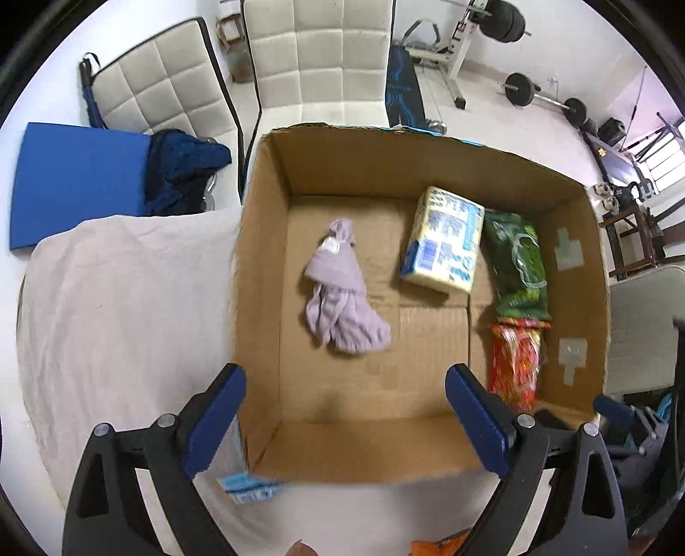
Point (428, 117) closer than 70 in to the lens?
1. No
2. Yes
2. Yes
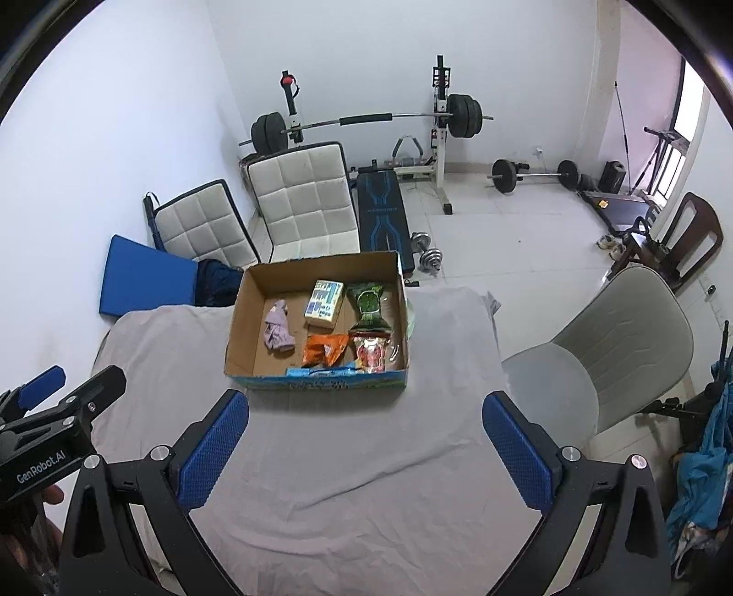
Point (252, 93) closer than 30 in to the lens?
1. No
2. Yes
1. No
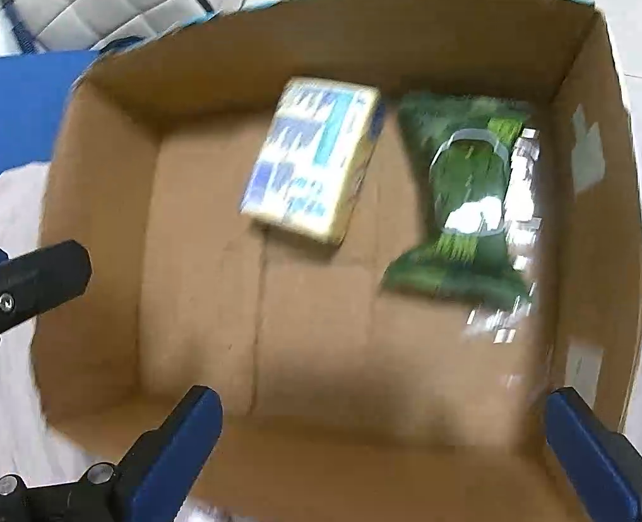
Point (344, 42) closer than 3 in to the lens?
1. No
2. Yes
1. No
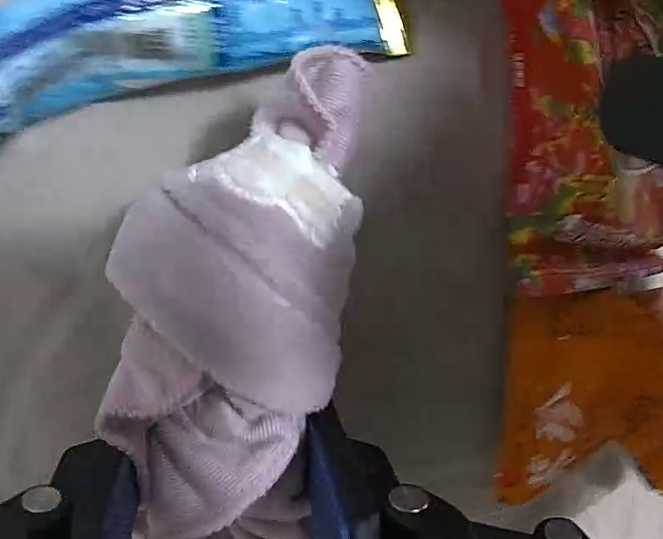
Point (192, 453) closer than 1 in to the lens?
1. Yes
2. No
2. No
